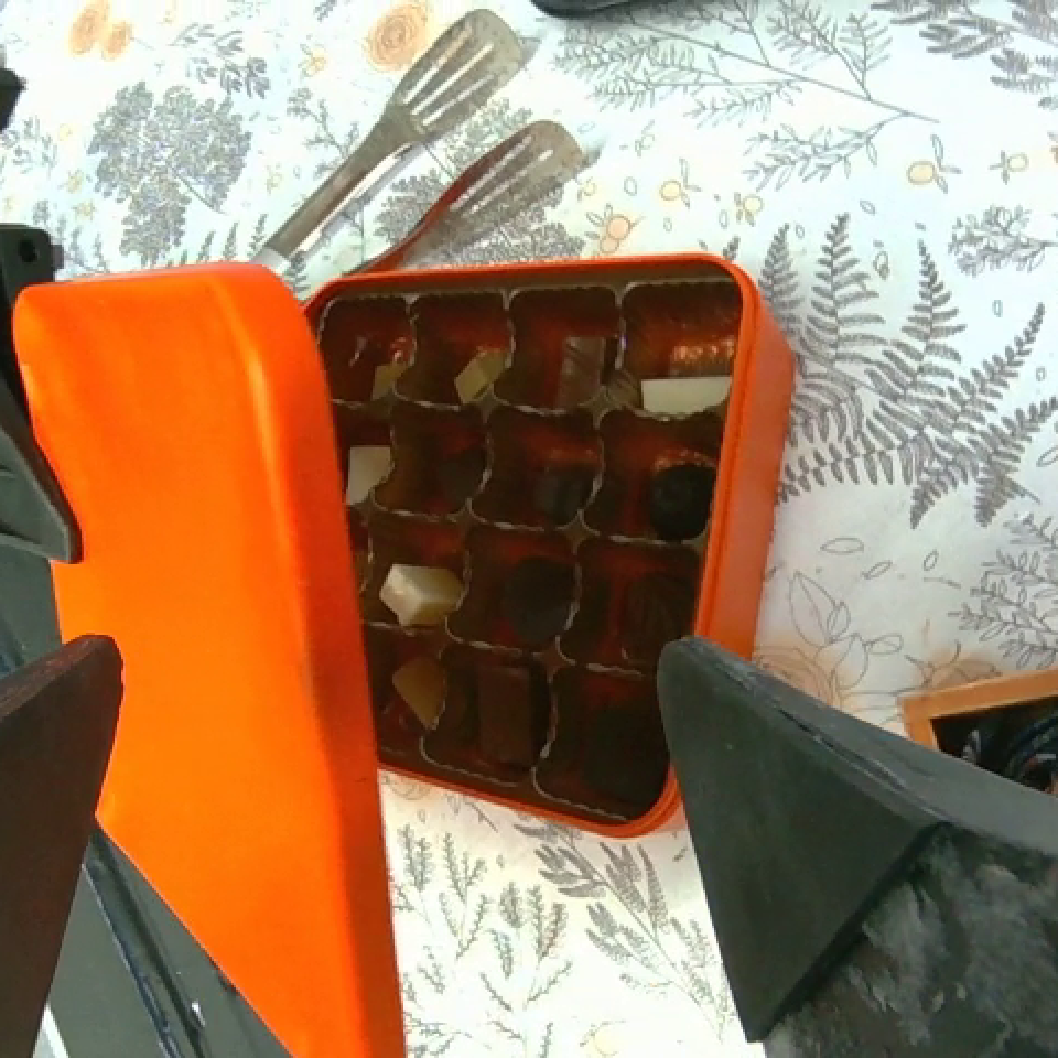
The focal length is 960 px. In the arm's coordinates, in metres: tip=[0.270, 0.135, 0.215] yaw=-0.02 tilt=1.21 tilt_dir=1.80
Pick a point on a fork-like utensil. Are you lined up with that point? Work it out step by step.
Fork-like utensil: at (472, 56)
Where the gripper would land if lowered vertically: (739, 731)
Gap right in the picture ~ -0.091 m
Gap up in the picture ~ 0.313 m
Picture right, in the arm's axes = (cos(yaw), sin(yaw)) = (cos(-0.02), sin(-0.02)) = (1.000, -0.020)
Picture up, in the arm's axes = (-sin(yaw), cos(yaw)) = (0.020, 1.000)
Move = gap right * picture right + gap up * picture up = -0.091 * (1.000, -0.020) + 0.313 * (0.020, 1.000) = (-0.085, 0.315) m
Target = tip + move = (0.270, 0.135) + (-0.085, 0.315) = (0.185, 0.450) m
Distance to move = sqrt((-0.085)**2 + 0.315**2) = 0.326 m
Lined up (within 0.02 m)? 0.326 >= 0.02, so no
